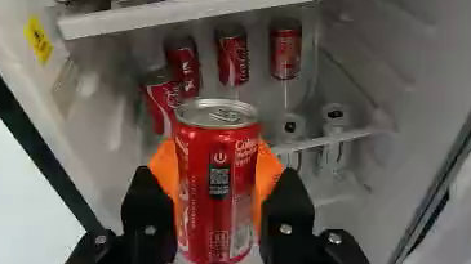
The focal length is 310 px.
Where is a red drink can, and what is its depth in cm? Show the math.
Pixel: (230, 36)
Endpoints: (230, 23), (235, 85)
Size in the image = sqrt((235 - 230)**2 + (85 - 23)**2) = 62 px
Real size ~ 11.0 cm
Distance = focal length * real size / size in the image = 310 * 11.0 / 62 = 55.0 cm
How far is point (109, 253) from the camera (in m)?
0.119
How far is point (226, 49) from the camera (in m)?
0.528
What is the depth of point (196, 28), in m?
0.584
